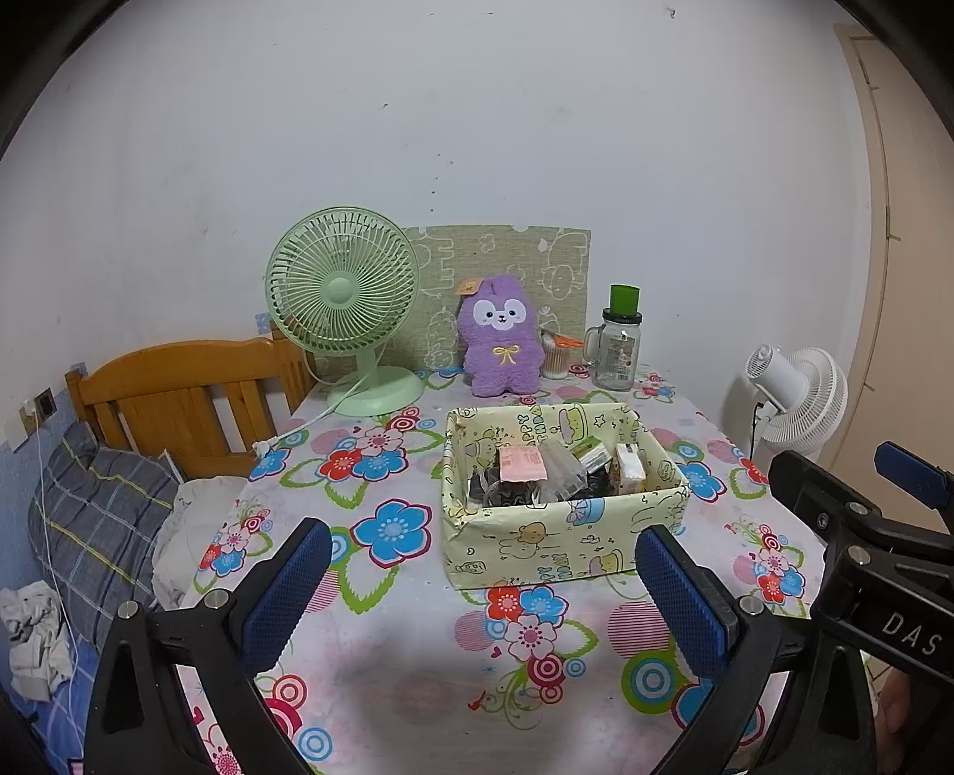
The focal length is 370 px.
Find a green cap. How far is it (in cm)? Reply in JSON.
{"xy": [624, 297], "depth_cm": 56.8}
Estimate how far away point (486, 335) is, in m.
0.604
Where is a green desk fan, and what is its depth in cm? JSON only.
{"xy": [343, 273], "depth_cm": 42.3}
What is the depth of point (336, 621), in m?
0.259
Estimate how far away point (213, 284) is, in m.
0.592
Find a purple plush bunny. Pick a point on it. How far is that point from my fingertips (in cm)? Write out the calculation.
Where the fingertips would meet: at (480, 512), depth ≈ 13.1 cm
Purple plush bunny: at (498, 318), depth ≈ 60.7 cm
Forward = object depth - fingertip depth = 60.7 - 13.1 = 47.6 cm
Right of the fingertips ≈ 3.0 cm
Down from the fingertips ≈ -20.1 cm
Straight-line distance = √(forward² + right² + down²) = √(47.6² + 3.0² + (-20.1)²) = 51.8 cm
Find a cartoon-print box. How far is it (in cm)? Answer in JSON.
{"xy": [554, 542], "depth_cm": 25.9}
